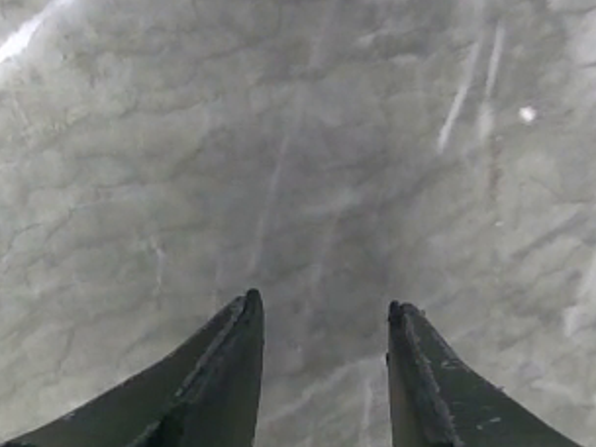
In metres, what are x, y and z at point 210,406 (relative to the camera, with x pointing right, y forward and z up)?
(-0.011, 0.102, -0.024)

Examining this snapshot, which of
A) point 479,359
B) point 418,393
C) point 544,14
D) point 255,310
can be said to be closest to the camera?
point 418,393

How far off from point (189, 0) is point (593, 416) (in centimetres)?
15.0

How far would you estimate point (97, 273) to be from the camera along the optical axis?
157 millimetres

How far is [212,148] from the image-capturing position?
6.12 inches

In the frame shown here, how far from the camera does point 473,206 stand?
0.573ft

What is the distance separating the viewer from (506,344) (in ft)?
0.619

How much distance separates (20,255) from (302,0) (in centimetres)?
7.4

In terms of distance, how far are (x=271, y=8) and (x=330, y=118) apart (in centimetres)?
2.5

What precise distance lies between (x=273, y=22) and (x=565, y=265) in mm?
94

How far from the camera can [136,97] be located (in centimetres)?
14.9

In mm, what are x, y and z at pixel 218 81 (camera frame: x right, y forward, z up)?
(-15, 152, 28)

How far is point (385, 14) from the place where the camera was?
15.6 cm

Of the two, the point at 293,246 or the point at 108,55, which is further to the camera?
the point at 293,246

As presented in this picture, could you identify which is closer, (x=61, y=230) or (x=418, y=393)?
(x=418, y=393)

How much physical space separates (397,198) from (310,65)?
35mm

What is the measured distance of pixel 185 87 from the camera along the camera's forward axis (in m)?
0.151

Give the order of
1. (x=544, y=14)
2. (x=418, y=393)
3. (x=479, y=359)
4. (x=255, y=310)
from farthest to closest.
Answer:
(x=479, y=359), (x=544, y=14), (x=255, y=310), (x=418, y=393)

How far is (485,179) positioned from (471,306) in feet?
0.104

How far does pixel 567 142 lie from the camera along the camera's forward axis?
0.576 ft

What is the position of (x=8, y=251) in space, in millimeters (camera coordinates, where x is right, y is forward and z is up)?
(-55, 152, -5)

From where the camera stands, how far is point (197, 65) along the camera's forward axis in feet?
0.492

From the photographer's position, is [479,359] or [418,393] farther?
[479,359]
